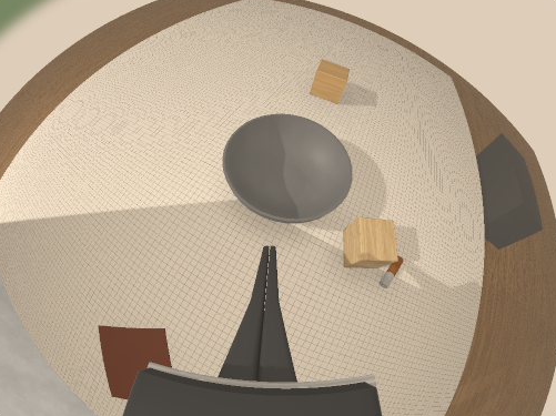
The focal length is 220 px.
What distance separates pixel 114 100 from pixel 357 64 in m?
0.652

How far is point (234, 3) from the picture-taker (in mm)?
710

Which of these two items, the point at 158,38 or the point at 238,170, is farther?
the point at 158,38

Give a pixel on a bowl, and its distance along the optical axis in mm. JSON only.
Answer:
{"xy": [286, 168], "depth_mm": 323}

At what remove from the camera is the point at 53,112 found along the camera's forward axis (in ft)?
1.088

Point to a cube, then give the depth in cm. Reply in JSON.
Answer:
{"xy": [370, 243], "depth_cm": 23.6}

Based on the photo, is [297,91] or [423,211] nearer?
[423,211]

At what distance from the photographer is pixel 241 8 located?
674 mm

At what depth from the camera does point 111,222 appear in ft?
0.838

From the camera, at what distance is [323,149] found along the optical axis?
314 mm

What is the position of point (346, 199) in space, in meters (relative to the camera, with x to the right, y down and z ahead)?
(0.103, -0.013, 0.319)

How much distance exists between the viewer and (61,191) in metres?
0.258

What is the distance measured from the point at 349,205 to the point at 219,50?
51.8 centimetres

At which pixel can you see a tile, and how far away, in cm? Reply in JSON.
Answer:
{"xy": [130, 355], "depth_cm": 18.7}

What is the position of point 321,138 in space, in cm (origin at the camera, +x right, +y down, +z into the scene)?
(6.4, -10.4, 31.0)

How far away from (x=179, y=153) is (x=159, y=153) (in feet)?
0.118

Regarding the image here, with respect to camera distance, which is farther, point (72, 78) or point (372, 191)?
point (72, 78)

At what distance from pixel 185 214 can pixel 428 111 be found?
0.659 metres

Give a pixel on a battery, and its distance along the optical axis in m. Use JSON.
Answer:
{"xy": [391, 273], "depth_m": 0.264}

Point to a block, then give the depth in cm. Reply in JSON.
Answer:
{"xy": [330, 81], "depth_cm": 37.0}

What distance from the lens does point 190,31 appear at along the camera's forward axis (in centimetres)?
52.4

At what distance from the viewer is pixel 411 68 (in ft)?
1.998
